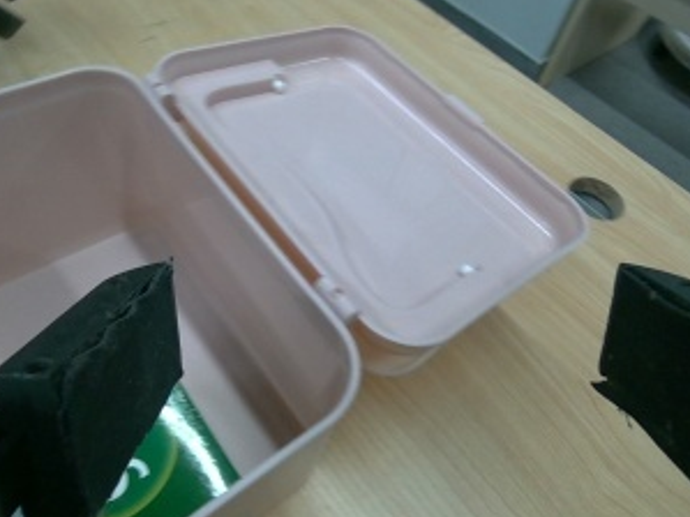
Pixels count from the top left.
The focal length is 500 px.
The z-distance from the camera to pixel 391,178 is 29 centimetres.
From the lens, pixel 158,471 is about 26 centimetres away.
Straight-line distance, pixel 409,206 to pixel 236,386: 15 centimetres.
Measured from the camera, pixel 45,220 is 31 centimetres away.
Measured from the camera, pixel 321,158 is 29 centimetres away.
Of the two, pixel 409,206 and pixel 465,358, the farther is pixel 465,358.
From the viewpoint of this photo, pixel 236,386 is 30 centimetres away.
